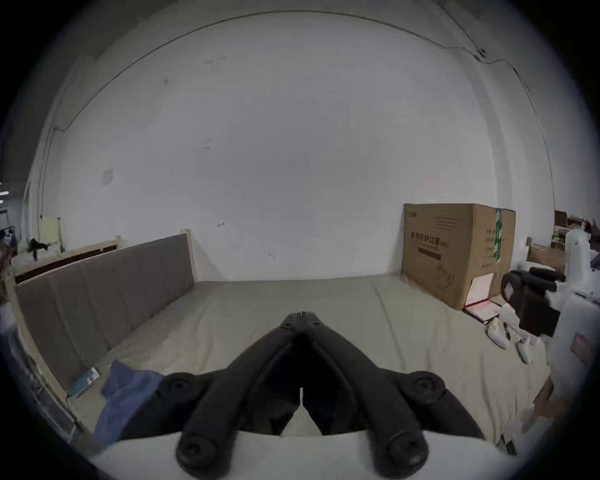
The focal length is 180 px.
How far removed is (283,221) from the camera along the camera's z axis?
1.109m

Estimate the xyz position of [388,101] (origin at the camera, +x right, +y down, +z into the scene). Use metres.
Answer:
(0.653, -1.031, 0.936)

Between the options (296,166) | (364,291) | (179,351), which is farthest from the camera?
(296,166)

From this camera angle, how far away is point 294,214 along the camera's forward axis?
1.102 metres

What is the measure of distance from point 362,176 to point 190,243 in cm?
126.6

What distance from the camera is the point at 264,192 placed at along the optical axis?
1.076 meters

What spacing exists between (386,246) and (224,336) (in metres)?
1.098

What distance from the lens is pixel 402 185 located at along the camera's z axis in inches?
41.92

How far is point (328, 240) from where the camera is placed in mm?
1131

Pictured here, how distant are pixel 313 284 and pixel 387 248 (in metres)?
0.572

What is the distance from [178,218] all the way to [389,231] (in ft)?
4.946

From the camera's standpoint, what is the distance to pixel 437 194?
1.072m

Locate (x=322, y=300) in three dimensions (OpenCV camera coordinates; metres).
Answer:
(0.109, 0.300, 0.857)

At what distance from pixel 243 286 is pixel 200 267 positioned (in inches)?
15.33

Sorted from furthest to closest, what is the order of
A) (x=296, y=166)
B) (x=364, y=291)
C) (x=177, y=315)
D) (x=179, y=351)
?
(x=296, y=166) → (x=364, y=291) → (x=177, y=315) → (x=179, y=351)

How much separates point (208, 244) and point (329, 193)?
0.878m

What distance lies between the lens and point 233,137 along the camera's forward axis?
1007mm

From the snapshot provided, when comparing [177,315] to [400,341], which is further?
[177,315]

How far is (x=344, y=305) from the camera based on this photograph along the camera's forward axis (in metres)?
0.790

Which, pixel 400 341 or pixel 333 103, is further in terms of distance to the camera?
pixel 333 103

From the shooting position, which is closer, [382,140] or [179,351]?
[179,351]

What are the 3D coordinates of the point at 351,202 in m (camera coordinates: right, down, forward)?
(0.328, -0.248, 1.089)

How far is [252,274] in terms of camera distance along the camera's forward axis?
116.5 cm
